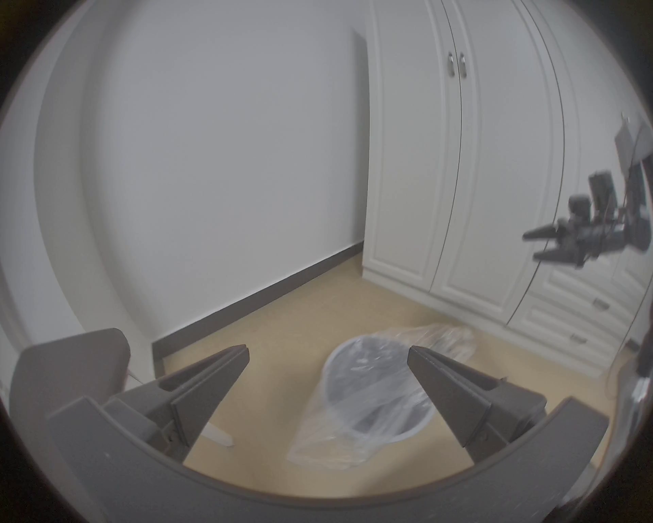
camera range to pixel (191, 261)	527 millimetres
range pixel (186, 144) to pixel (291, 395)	840 millimetres
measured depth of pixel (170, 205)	422 millimetres
